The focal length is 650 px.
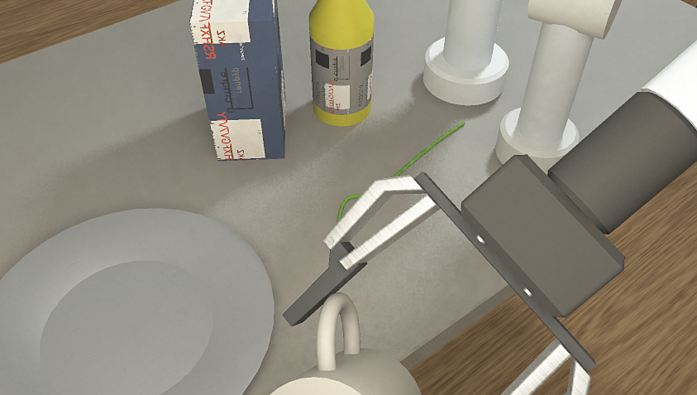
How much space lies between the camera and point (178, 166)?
625 mm

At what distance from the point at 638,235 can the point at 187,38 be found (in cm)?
111.1

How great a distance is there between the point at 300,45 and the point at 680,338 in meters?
0.98

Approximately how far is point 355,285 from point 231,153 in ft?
0.61

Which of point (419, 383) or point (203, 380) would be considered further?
point (419, 383)

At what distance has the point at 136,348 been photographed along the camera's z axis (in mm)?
488

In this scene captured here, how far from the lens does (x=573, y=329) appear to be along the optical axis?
1.29 metres

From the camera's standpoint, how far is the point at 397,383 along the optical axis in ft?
1.17

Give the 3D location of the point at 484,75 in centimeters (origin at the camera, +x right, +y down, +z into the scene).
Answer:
(13.9, -12.4, 66.4)

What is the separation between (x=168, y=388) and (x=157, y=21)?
19.45 inches

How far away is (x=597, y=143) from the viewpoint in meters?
0.31

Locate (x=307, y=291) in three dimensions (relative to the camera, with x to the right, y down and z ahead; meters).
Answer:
(-0.022, 0.051, 0.354)

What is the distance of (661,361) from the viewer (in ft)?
4.07

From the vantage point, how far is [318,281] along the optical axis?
35.2 centimetres

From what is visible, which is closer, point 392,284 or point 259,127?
point 392,284

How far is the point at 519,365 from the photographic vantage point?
123.5 centimetres

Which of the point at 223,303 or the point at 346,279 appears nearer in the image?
the point at 346,279
